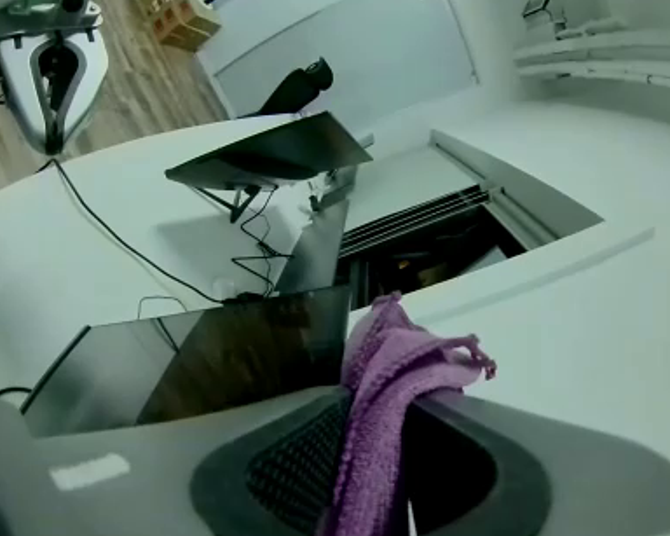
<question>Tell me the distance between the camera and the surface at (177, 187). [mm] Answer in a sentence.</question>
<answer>I'd say 659 mm.</answer>
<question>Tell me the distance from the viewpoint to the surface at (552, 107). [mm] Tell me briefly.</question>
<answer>Approximately 1424 mm.</answer>
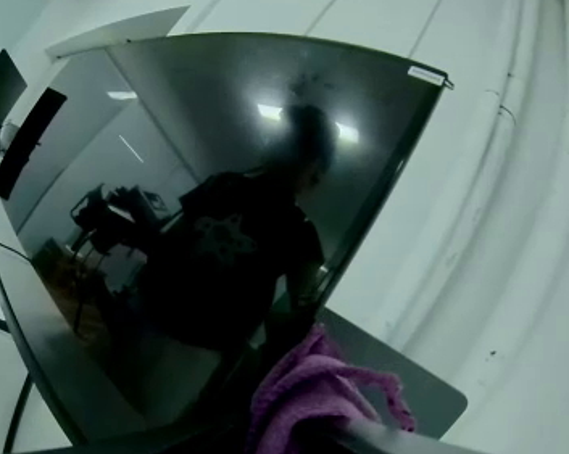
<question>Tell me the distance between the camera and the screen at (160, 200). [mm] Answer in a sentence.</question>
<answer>I'd say 154 mm.</answer>
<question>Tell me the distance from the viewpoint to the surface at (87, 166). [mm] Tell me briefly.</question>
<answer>Approximately 195 mm.</answer>
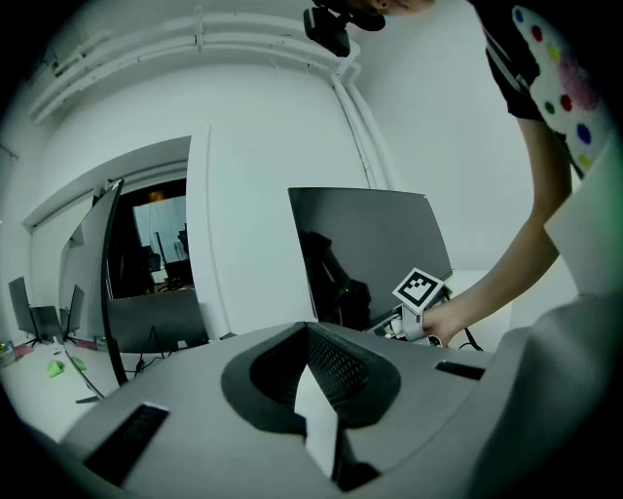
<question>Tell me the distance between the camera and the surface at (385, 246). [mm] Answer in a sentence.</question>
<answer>I'd say 380 mm.</answer>
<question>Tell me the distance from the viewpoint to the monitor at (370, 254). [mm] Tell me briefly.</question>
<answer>Approximately 355 mm.</answer>
